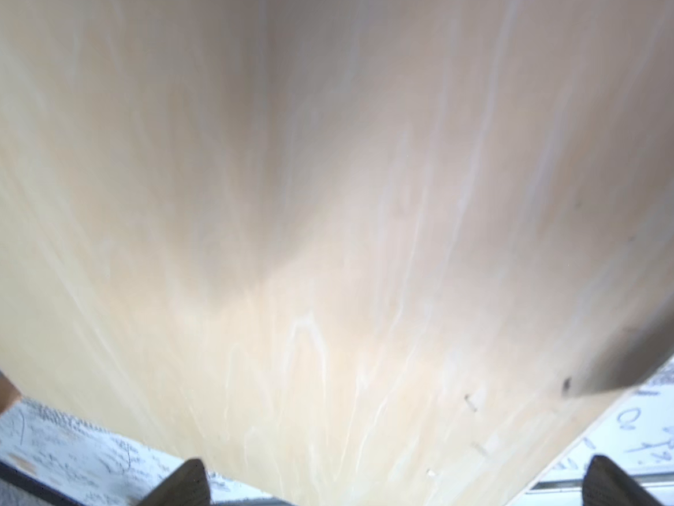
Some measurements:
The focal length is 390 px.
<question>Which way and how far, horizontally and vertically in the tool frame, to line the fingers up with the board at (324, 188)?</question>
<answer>left 1.7 centimetres, then up 6.1 centimetres</answer>
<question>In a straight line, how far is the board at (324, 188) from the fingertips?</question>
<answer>6.8 centimetres</answer>
